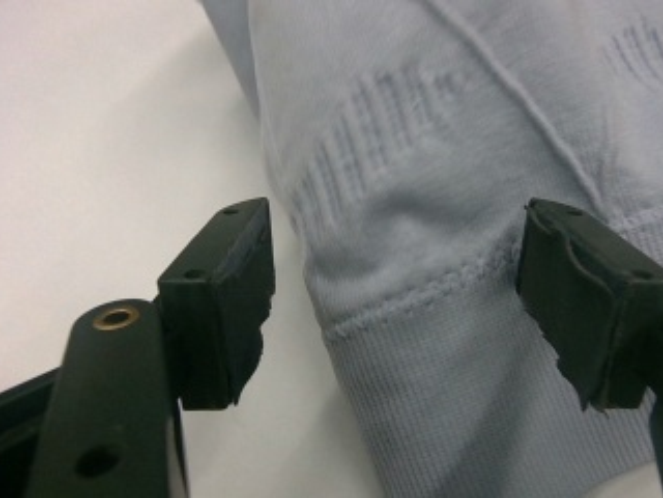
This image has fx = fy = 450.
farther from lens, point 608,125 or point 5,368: point 5,368
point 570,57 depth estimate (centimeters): 12.5
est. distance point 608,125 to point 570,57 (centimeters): 2.3
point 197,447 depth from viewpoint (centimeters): 12.5
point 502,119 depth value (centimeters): 12.4
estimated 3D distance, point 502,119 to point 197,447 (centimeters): 12.4
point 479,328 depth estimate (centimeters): 10.3
